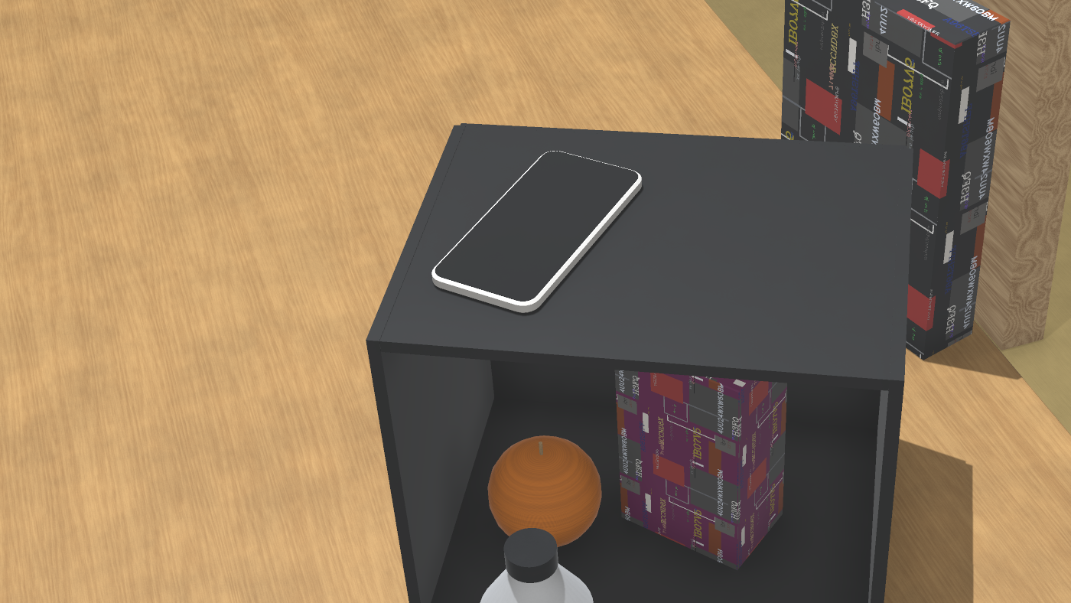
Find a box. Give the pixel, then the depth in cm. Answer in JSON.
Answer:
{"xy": [701, 459], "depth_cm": 111.1}

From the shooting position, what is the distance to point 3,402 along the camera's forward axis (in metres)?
1.35

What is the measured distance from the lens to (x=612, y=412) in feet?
4.21

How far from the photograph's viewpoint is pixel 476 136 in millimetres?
1143

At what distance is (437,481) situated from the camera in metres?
1.15

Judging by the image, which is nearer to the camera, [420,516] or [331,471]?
[420,516]

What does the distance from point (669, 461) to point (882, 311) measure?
0.22 metres

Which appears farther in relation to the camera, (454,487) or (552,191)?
(454,487)

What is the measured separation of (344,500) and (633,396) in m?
0.25

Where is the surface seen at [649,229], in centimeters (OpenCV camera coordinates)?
(7.0, -4.4, 105.0)

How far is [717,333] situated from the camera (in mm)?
969

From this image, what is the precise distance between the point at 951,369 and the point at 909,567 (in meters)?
0.21

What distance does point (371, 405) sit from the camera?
1.32 m

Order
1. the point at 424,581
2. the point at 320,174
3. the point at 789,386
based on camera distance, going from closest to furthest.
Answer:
the point at 424,581, the point at 789,386, the point at 320,174

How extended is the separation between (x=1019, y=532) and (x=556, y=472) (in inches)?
12.69

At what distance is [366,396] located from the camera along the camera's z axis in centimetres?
133.0

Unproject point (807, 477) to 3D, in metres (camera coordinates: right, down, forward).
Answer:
(0.193, 0.125, 1.219)

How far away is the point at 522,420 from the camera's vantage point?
4.214ft
